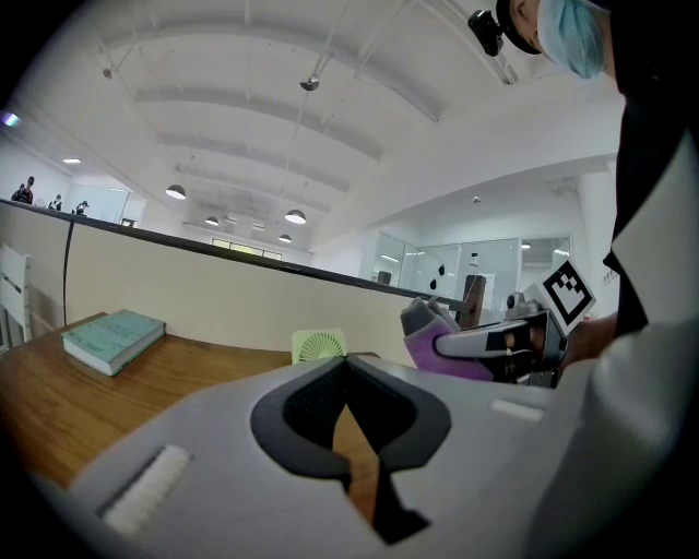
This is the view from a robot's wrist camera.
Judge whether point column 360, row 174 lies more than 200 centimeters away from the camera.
yes

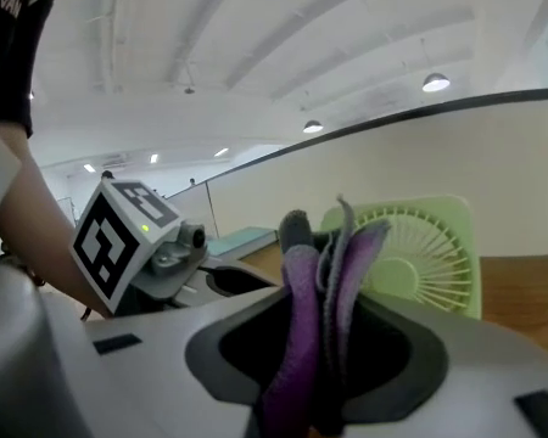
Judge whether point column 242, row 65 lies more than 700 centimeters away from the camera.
no

